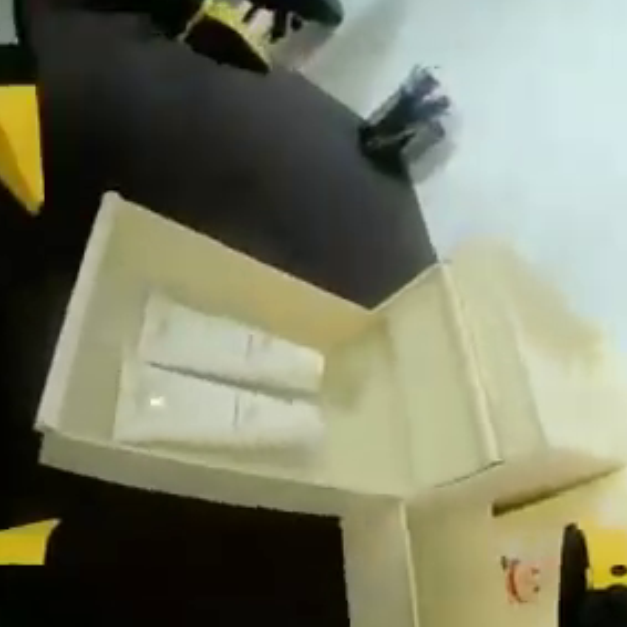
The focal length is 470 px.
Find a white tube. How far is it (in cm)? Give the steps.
Location: (187, 340)
Edge pixels: (142, 324), (318, 385)
Apparent size = √((318 − 142)² + (385 − 324)²) = 186 px
True size ≈ 11.3 cm
Distance = focal length × true size / apparent size = 470 × 11.3 / 186 = 28.6 cm
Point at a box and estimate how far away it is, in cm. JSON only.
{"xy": [473, 399], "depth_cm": 23.5}
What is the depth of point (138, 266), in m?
0.256
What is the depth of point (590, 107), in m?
0.456
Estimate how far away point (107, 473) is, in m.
0.192
